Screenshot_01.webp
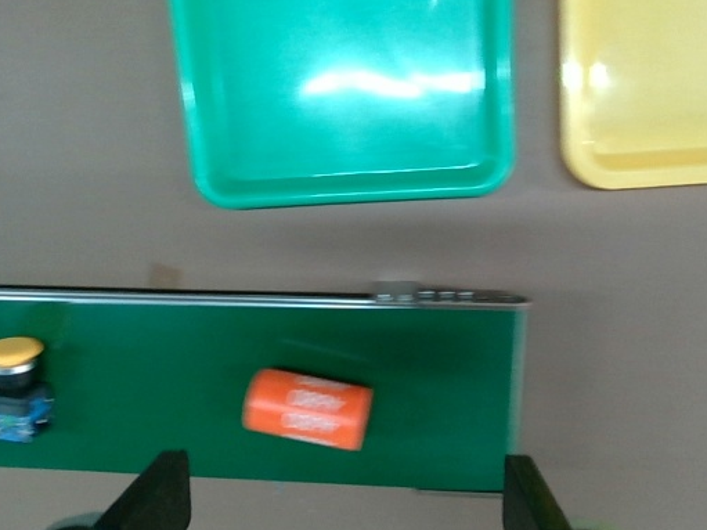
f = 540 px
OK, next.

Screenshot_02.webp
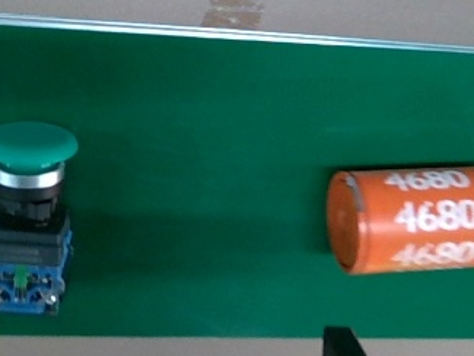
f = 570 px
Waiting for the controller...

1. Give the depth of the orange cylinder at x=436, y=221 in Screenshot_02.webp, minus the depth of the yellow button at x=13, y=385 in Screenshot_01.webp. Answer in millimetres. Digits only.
-172
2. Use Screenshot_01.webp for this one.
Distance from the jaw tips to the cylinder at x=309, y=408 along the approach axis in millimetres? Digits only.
220
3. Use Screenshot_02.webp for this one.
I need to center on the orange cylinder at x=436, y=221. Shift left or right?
right
